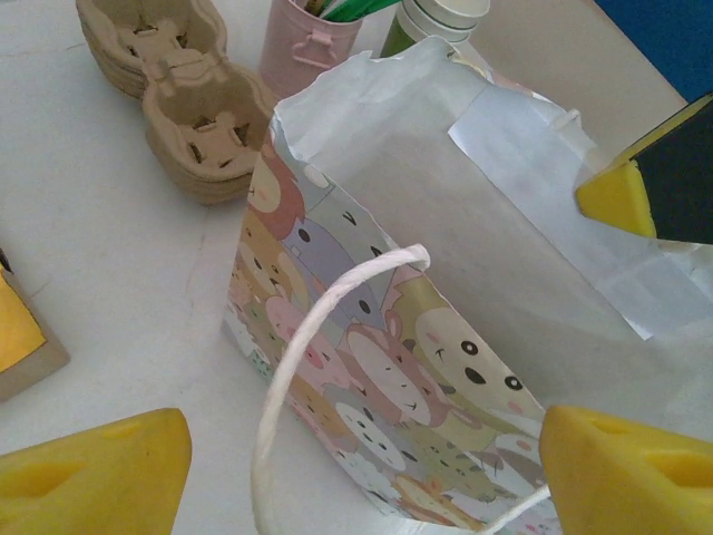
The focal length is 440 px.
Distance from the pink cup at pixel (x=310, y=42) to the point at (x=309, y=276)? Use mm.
315 mm

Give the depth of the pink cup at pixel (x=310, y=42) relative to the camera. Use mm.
413 mm

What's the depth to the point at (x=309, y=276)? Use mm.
185 mm

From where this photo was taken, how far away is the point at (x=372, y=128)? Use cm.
21.3 cm

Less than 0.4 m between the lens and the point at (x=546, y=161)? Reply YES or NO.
YES

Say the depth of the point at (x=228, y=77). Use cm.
37.9 cm

